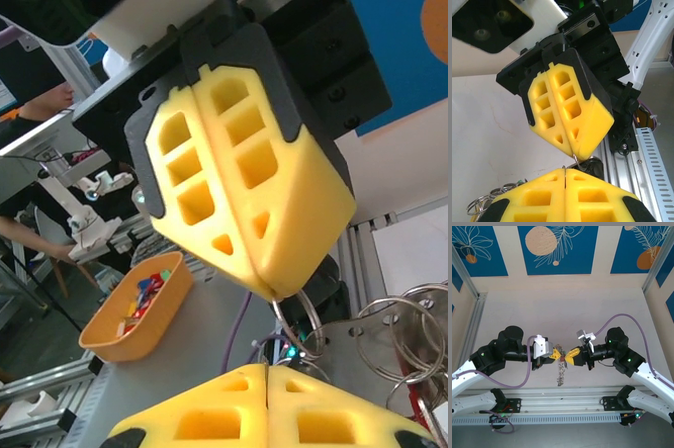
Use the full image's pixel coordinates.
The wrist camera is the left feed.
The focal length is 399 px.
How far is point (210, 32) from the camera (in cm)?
11.3
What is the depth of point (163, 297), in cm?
73.6
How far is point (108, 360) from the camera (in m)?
0.724
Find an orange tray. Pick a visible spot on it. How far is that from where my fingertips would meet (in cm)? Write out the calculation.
Where the fingertips would meet: at (269, 384), depth ≈ 9.4 cm
Orange tray: at (149, 313), depth ≈ 69.8 cm
Ahead = object depth - fingertip depth = 69.8 - 9.4 = 60.4 cm
Right of the fingertips ≈ -20.1 cm
Down from the fingertips ≈ 9.2 cm
Distance = √(ahead² + right² + down²) = √(60.4² + (-20.1)² + 9.2²) = 64.3 cm
